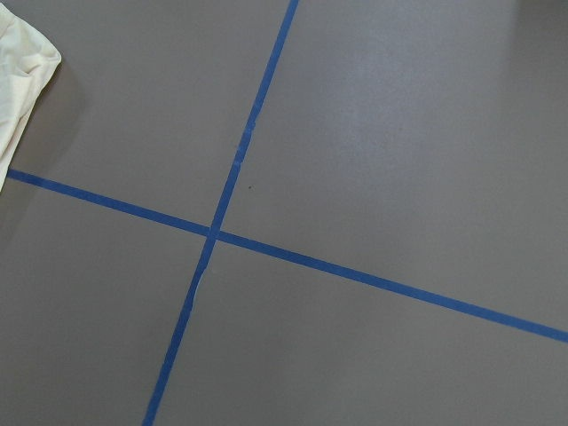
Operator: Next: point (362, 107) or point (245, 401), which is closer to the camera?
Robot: point (245, 401)
